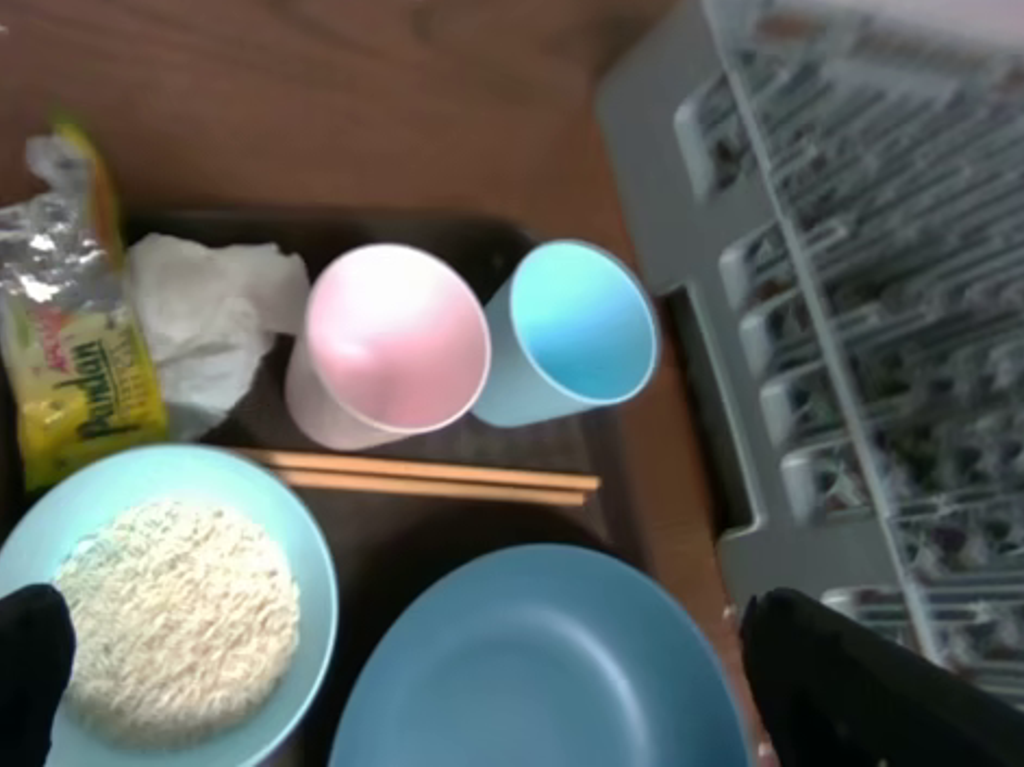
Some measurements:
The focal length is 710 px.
the white-pink cup @ (392,353)_width: 0.08 m
